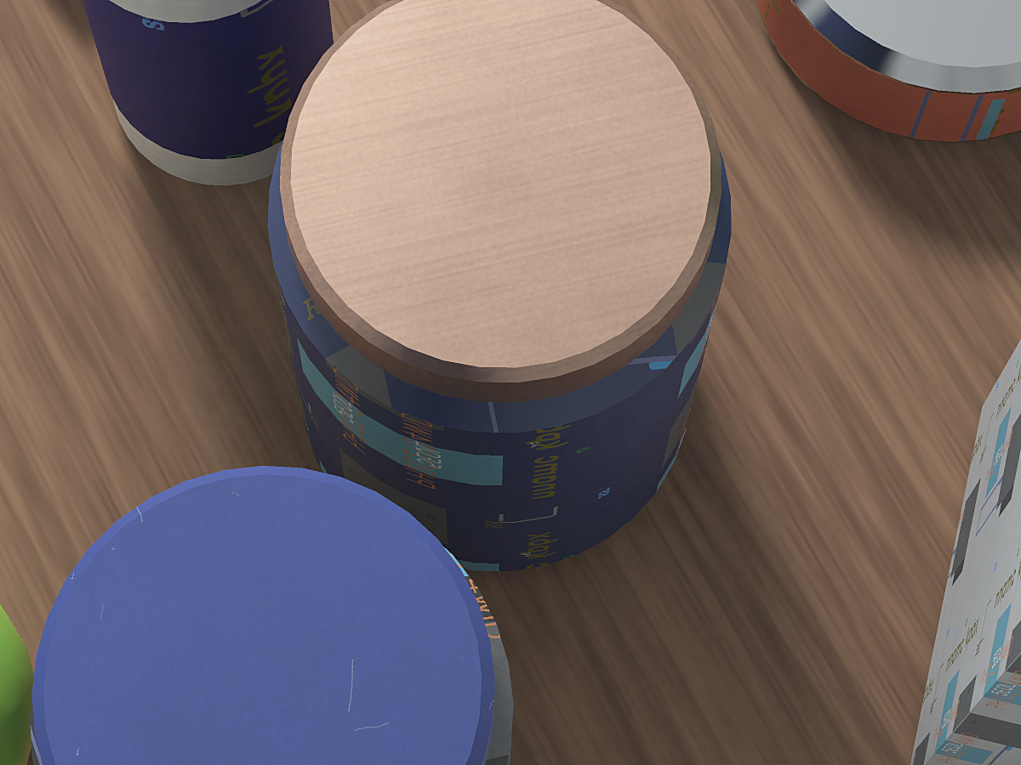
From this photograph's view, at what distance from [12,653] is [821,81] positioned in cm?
21.2

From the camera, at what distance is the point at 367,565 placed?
0.429 meters

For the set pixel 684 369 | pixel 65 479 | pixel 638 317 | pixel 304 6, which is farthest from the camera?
pixel 65 479

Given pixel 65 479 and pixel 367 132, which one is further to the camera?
pixel 65 479

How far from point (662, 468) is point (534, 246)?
10.6 centimetres

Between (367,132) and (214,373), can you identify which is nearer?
(367,132)

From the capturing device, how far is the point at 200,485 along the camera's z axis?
433 millimetres

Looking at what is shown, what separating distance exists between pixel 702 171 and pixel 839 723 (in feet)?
0.485

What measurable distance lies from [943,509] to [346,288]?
0.173 metres

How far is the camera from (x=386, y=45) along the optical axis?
0.486 metres

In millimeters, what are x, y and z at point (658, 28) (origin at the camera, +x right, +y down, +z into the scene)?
(33, -79, 624)

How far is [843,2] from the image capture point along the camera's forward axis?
588 millimetres

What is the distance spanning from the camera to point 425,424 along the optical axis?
48.8 cm

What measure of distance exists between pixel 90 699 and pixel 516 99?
13.1 centimetres

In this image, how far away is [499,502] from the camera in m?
0.529

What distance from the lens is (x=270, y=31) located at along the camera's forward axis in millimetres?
549

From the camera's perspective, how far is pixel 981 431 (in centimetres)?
58.7

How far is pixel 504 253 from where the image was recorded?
47.5 cm

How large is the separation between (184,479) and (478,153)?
140 millimetres

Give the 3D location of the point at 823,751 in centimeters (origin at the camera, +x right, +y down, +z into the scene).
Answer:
(6.4, 7.6, 57.5)

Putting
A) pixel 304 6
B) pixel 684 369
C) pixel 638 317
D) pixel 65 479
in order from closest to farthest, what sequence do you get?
1. pixel 638 317
2. pixel 684 369
3. pixel 304 6
4. pixel 65 479

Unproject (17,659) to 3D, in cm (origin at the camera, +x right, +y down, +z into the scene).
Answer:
(-9.5, 5.3, 54.1)

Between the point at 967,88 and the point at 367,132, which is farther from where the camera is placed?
the point at 967,88
